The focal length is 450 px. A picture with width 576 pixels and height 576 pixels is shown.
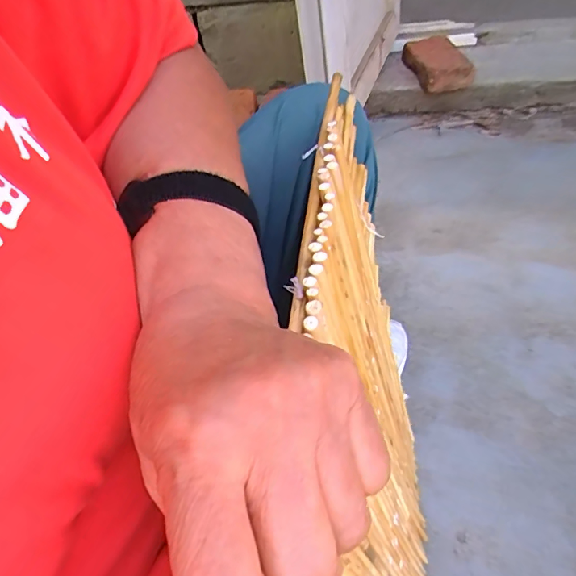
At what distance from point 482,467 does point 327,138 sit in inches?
21.56

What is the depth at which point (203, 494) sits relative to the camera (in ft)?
0.37

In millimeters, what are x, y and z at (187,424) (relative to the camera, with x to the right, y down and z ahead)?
(-27, 36, 120)

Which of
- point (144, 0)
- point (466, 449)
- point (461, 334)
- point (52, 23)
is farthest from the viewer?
point (461, 334)

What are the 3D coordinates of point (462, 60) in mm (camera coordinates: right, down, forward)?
(413, -540, 1070)

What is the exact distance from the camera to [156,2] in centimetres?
25.2

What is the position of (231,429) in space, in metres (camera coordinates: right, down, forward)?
(-0.015, 0.037, 0.119)

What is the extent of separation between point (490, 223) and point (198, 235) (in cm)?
85.3

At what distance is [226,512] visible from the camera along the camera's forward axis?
0.365 feet

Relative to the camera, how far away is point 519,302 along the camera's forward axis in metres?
0.78

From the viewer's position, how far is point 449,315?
0.79 meters

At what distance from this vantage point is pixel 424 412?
2.234 feet

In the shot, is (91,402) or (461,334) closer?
(91,402)

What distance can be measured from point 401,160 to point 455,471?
0.75 m

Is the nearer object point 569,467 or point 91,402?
point 91,402

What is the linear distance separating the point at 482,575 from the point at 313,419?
1.957 ft

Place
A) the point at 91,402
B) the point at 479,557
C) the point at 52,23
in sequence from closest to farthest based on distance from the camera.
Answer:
the point at 91,402 → the point at 52,23 → the point at 479,557

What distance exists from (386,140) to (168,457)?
1.15 m

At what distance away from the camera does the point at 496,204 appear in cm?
96.9

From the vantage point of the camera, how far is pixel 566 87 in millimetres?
1127

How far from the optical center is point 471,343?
74.6cm

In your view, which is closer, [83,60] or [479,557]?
[83,60]

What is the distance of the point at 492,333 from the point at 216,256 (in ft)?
2.21
